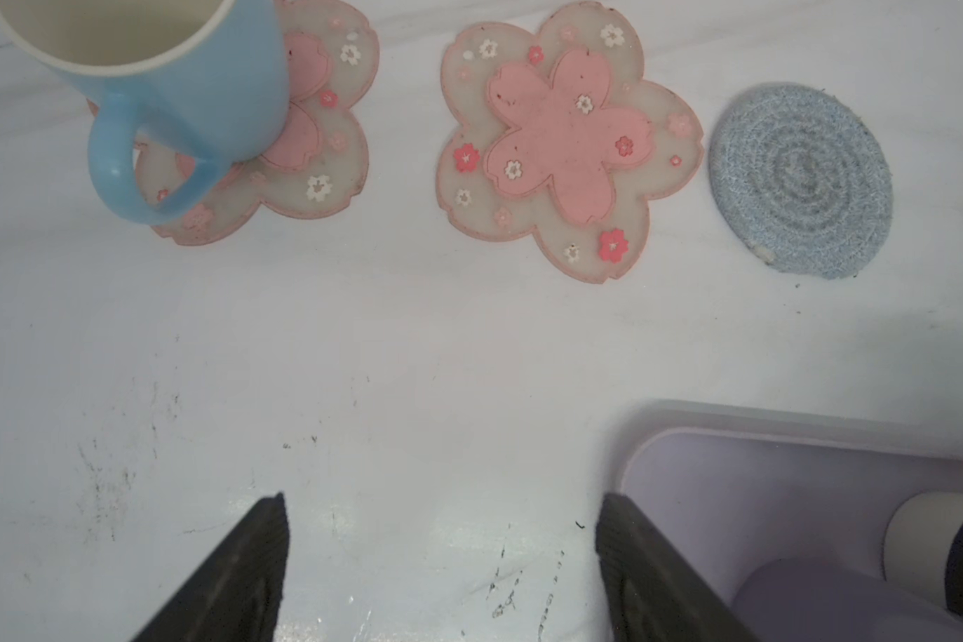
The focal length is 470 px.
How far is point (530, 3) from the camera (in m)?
0.280
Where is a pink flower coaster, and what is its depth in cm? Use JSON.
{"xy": [575, 141], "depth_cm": 26.5}
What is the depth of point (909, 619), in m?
0.172
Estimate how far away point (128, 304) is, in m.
0.235
